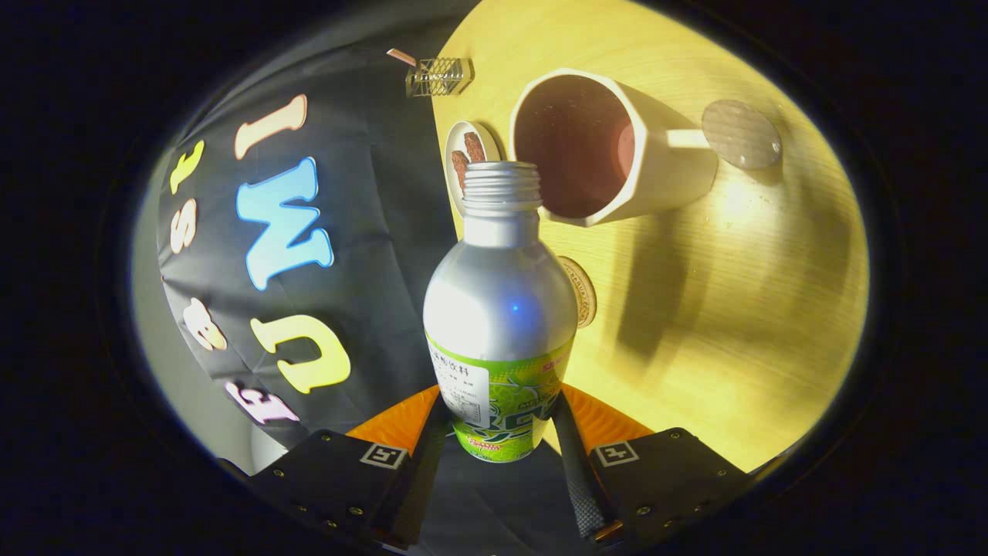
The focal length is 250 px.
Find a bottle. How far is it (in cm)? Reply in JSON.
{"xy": [499, 311], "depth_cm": 7.8}
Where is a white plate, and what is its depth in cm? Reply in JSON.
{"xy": [461, 128], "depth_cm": 33.0}
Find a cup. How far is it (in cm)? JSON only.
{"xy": [591, 126], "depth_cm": 11.5}
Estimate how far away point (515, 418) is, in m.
0.100
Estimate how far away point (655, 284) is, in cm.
18.9
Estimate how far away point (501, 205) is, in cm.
7.6
